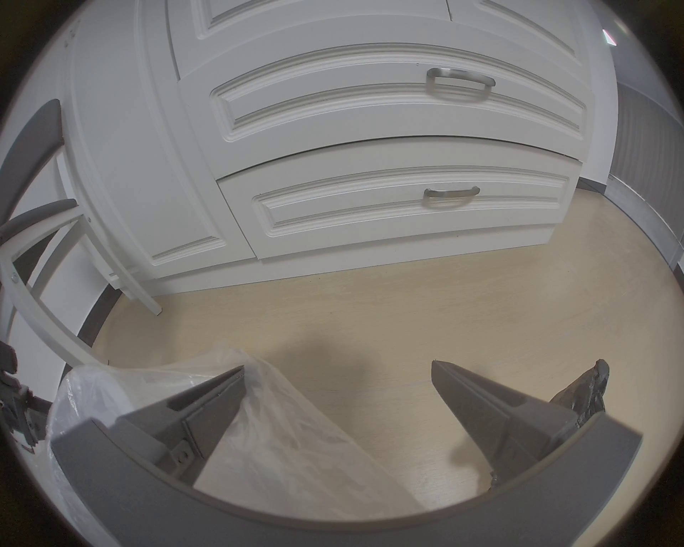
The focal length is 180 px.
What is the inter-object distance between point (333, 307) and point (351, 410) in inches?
7.45

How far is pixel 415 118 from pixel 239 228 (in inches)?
13.88

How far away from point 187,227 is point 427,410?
54.3cm

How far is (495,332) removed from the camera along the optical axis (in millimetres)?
258

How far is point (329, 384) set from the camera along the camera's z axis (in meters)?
0.262

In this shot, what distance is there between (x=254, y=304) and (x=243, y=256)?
0.112 metres

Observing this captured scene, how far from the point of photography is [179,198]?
0.268m

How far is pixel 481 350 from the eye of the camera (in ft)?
0.805

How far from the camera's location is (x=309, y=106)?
7.52 inches

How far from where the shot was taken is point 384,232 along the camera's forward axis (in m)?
0.343

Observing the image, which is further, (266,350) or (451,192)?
(266,350)

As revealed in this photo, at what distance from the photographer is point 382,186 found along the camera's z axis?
281 mm

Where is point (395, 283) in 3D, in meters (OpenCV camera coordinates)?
(0.112, 0.019, 0.378)

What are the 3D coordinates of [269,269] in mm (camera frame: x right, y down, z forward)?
(-172, -11, 418)

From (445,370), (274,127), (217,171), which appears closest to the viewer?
(445,370)

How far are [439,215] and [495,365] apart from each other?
0.911 feet

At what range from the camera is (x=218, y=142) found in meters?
0.211

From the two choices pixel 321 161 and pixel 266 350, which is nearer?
pixel 321 161

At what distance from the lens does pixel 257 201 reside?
0.960ft

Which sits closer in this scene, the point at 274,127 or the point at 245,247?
the point at 274,127

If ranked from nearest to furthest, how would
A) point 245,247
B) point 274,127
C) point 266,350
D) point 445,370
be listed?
point 445,370, point 274,127, point 266,350, point 245,247

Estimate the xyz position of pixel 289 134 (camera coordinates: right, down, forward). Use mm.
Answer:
(-74, -196, 216)

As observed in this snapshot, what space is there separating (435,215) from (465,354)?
249 mm
